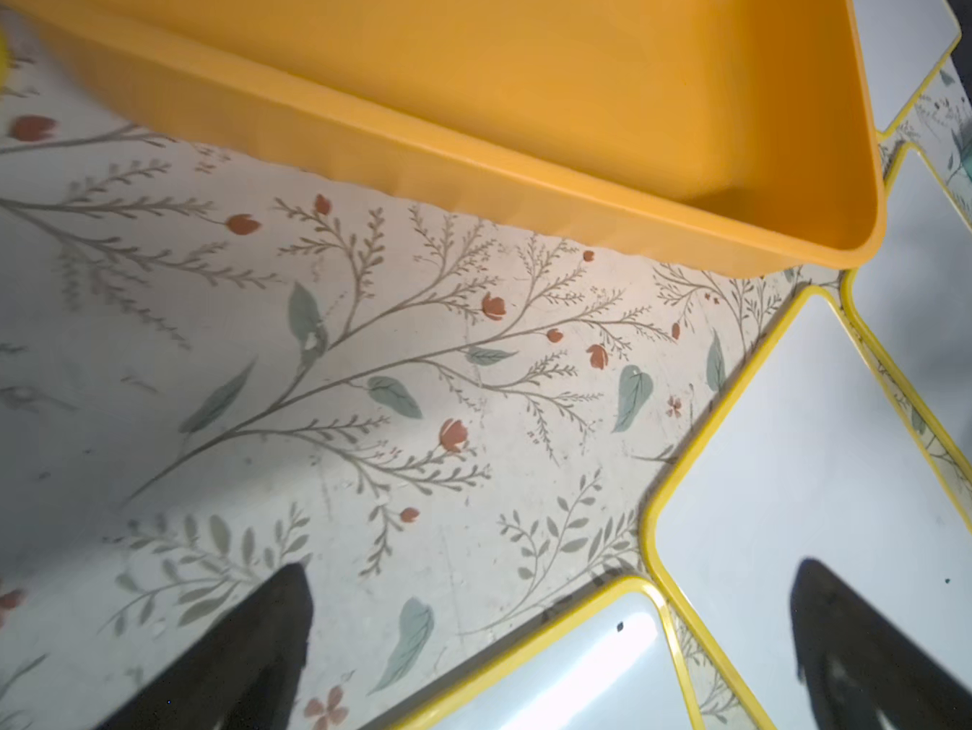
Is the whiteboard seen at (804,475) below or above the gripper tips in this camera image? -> Above.
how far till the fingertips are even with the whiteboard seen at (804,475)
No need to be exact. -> 15 centimetres.
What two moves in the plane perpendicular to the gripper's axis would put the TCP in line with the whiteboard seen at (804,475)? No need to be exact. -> 15 centimetres right / 12 centimetres down.
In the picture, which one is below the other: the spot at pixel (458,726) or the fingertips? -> The spot at pixel (458,726).
